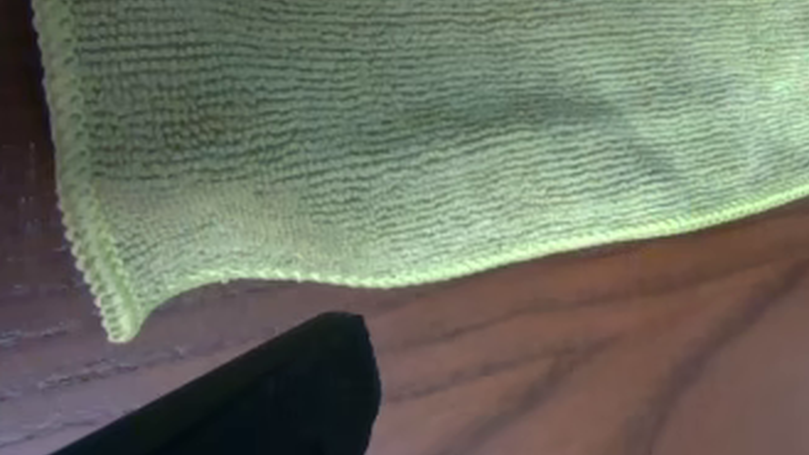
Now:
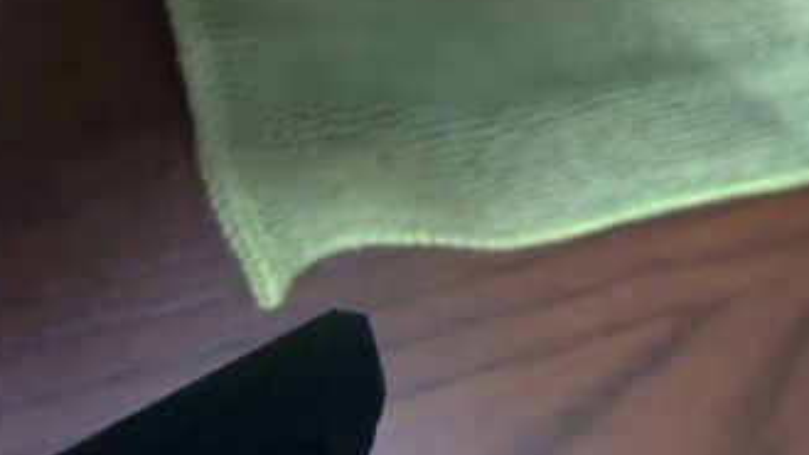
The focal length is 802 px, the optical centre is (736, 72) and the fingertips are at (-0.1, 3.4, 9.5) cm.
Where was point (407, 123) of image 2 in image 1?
[288, 159]
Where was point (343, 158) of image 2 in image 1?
[216, 192]
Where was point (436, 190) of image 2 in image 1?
[314, 227]
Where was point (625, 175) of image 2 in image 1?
[512, 217]
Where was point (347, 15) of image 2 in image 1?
[233, 46]
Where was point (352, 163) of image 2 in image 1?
[226, 197]
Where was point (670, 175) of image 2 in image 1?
[558, 218]
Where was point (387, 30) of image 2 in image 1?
[274, 62]
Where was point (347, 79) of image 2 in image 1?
[227, 112]
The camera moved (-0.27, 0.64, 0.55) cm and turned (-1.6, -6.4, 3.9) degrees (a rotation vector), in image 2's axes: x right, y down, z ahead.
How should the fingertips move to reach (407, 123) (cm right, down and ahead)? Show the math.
Match in image 1: (288, 159)
Lens distortion: small
Corrected for the turn = (288, 159) rotated by (1.6, 6.4, -3.9) degrees = (406, 158)
Shift in y = 158 − 123 = 35 px
Pixels from centre = 158 − 72 = 86 px
Depth = (focal length × move down − pixels from centre × move ahead) / shift = (802 × 0.64 − 86 × 0.55) / 35 = (513.28 − 47.3) / 35 = 465.98 / 35 = 13.3 cm
Right of the camera = (x − centre x) × depth / focal length = (407 − 736) × 13.3 / 802 = -5.5 cm
Down from the camera = (y − centre y) × depth / focal length = (123 − 72) × 13.3 / 802 = 0.8 cm
From the fingertips = (right, down, depth) − fingertips = (-5.5, 0.8, 13.3) − (-0.1, 3.4, 9.5) = (-5.4, -2.6, 3.8) cm
Between the fingers? no
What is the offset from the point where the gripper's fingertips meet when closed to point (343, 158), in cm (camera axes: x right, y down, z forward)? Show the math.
Match in image 1: (216, 192)
Lens distortion: small
Corrected for the turn = (216, 192) rotated by (1.6, 6.4, -3.9) degrees = (345, 192)
Shift in y = 192 − 158 = 34 px
Pixels from centre = 192 − 72 = 120 px
Depth = (focal length × move down − pixels from centre × move ahead) / shift = (802 × 0.64 − 120 × 0.55) / 34 = (513.28 − 66) / 34 = 447.28 / 34 = 13.2 cm
Right of the camera = (x − centre x) × depth / focal length = (343 − 736) × 13.2 / 802 = -6.5 cm
Down from the camera = (y − centre y) × depth / focal length = (158 − 72) × 13.2 / 802 = 1.4 cm
From the fingertips = (right, down, depth) − fingertips = (-6.5, 1.4, 13.2) − (-0.1, 3.4, 9.5) = (-6.4, -2.0, 3.7) cm
Between the fingers? no
